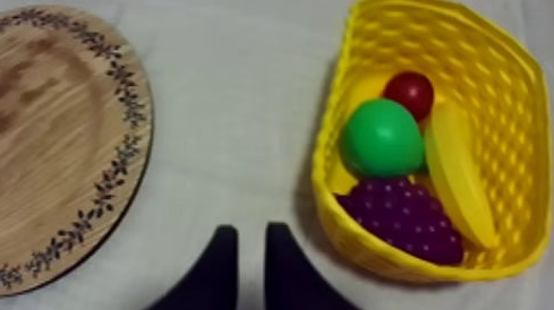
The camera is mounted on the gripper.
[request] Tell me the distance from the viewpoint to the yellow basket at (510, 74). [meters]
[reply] About 0.338 m.
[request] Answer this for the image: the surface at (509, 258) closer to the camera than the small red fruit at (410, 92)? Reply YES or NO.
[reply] YES.
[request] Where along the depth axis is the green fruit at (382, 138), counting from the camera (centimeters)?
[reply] About 32.7 cm.
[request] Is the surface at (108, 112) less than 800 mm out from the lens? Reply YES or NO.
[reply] YES.
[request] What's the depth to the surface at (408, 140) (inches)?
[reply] About 12.9 in.
